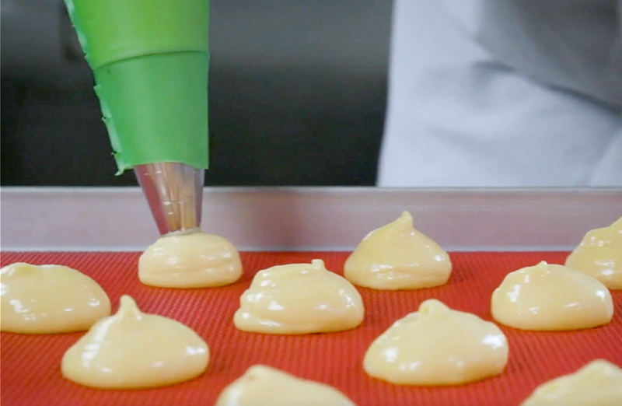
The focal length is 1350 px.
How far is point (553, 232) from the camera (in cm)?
55.5
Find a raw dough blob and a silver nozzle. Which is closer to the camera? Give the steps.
Raw dough blob: pixel (135, 351), depth ≈ 40.1 cm
Silver nozzle: pixel (172, 194), depth ≈ 51.0 cm
Depths: 40.1 < 51.0
Closer: raw dough blob
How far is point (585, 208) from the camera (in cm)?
55.4
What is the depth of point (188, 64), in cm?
50.2
